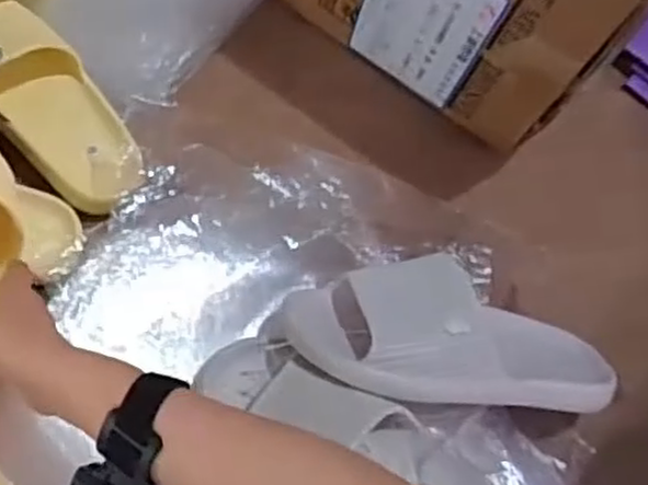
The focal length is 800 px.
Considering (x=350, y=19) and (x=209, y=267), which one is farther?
(x=350, y=19)

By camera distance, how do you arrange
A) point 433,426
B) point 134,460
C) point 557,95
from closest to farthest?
1. point 134,460
2. point 433,426
3. point 557,95

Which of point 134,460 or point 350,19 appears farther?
point 350,19

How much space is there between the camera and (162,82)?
0.704 metres

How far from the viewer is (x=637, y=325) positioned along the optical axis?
0.711 meters

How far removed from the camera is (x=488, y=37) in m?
0.662

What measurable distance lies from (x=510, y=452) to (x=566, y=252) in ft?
0.568

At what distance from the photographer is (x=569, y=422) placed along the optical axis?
2.244 feet

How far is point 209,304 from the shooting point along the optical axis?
24.53 inches

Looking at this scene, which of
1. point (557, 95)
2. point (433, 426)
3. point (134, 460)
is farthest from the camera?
point (557, 95)

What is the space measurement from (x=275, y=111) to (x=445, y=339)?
258 millimetres

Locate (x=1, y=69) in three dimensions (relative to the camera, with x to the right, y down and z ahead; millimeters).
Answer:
(-270, -146, 634)

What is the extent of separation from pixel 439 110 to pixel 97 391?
0.437 m

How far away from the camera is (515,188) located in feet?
2.389

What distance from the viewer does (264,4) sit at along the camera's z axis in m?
0.753

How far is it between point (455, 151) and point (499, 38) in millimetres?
130

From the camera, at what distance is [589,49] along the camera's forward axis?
0.611 m

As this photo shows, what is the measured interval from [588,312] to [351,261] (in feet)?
0.660

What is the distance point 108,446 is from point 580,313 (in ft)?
1.431

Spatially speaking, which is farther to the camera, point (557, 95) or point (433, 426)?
point (557, 95)

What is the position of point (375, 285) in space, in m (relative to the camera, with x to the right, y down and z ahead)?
(0.034, 0.031, 0.609)

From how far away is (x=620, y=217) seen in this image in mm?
699

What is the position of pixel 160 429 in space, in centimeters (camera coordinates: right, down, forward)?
(-8.7, 9.8, 41.2)
